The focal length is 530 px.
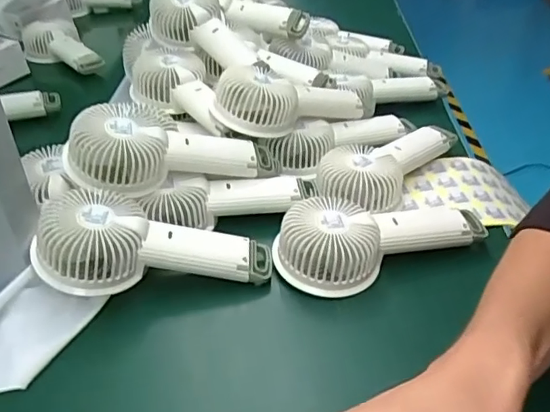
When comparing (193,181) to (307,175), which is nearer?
(193,181)

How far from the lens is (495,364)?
23.1 centimetres

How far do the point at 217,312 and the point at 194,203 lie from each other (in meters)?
0.10

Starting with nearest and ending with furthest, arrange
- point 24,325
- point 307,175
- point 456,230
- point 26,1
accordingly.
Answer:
point 24,325, point 456,230, point 307,175, point 26,1

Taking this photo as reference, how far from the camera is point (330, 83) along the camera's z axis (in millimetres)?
625

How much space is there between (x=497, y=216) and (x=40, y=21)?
721 mm

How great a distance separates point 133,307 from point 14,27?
0.65 metres

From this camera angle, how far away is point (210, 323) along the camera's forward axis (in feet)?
1.36

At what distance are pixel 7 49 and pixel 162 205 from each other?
42.8cm

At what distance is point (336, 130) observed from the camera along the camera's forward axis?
57.1cm

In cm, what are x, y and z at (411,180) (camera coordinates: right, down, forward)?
(14.0, -2.6, 54.4)

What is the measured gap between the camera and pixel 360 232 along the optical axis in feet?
1.40

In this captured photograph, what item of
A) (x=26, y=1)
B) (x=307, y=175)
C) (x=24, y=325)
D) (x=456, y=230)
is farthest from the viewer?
(x=26, y=1)

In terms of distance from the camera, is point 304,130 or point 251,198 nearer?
point 251,198

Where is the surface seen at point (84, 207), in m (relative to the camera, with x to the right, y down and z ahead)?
(-0.146, 0.001, 0.404)

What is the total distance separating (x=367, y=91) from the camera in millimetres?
636

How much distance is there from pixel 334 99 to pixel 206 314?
281mm

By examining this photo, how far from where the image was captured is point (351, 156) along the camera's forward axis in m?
0.51

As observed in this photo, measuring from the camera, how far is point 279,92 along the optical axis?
0.52 metres

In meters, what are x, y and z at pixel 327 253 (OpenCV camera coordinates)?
(0.041, 0.038, 0.417)

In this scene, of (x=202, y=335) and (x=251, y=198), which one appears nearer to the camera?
(x=202, y=335)

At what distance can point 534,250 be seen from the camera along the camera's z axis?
0.33 m

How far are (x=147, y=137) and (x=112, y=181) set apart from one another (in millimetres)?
49
